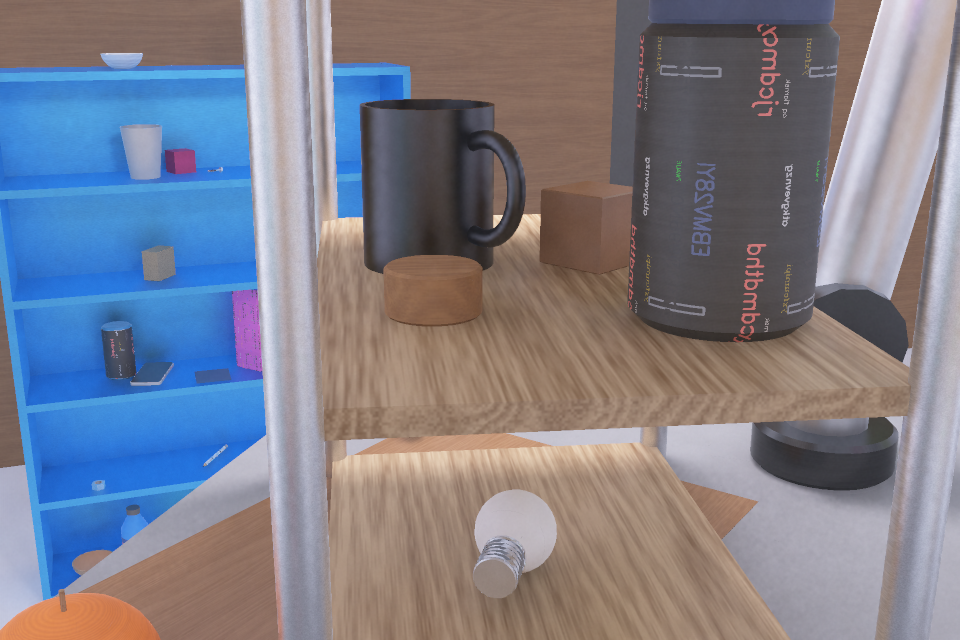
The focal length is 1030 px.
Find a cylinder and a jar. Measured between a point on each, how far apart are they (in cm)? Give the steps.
Cylinder: at (433, 290), depth ≈ 47.2 cm
Jar: at (730, 165), depth ≈ 43.0 cm
Gap across the image ≈ 13.5 cm
Depth gap = 47.2 − 43.0 = 4.2 cm
Straight-line distance = √(gap across the image² + depth gap²) = √(13.5² + 4.2²) = 14.1 cm
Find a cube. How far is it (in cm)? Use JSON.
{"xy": [586, 226], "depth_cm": 57.2}
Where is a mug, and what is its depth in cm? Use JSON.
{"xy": [435, 180], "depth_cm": 55.1}
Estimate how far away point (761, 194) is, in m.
0.433
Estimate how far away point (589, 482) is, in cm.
73.9
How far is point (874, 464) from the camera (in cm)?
75.2
